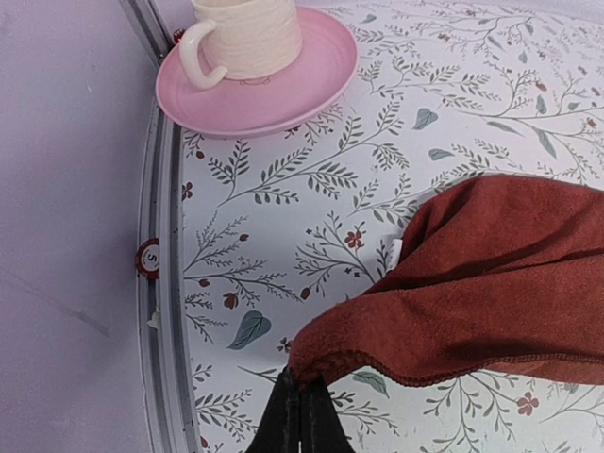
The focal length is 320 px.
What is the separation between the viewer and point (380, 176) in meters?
0.243

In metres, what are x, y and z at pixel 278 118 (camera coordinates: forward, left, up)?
(0.267, 0.017, 0.089)

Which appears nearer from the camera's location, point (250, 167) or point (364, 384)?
point (364, 384)

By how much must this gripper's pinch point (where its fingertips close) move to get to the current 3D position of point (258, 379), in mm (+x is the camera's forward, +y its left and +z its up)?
(101, 27, -52)

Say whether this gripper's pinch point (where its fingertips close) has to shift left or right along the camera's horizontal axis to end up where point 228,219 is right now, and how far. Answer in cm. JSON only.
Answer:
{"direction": "left", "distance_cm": 5.4}

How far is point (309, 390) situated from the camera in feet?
0.257

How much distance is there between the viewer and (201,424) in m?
0.184

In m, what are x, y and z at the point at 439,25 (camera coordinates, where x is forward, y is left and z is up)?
(0.316, -0.170, 0.238)

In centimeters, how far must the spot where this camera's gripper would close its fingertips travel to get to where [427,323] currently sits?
11.5

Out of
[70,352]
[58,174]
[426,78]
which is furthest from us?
[426,78]

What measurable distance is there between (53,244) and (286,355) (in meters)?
0.177

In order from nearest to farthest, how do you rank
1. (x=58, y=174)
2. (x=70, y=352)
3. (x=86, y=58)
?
(x=70, y=352) < (x=58, y=174) < (x=86, y=58)

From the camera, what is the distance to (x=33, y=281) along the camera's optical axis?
0.151 meters

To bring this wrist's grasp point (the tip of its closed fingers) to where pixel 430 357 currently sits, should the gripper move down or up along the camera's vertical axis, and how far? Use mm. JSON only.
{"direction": "down", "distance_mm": 30}

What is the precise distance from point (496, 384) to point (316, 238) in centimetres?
16.9

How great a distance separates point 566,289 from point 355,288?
156mm

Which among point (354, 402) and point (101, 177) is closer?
point (354, 402)

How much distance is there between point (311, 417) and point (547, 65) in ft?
1.460

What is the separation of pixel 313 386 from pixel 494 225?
0.193 m

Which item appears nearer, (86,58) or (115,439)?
(115,439)

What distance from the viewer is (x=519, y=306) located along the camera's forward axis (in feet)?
0.566

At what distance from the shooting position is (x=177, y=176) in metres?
0.272

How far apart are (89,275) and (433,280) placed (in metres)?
0.251

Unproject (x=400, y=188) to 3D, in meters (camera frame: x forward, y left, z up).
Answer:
(0.238, -0.078, 0.026)

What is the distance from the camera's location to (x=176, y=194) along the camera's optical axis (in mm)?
264

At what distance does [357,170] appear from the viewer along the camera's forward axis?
9.73 inches

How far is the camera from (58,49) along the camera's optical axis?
0.185m
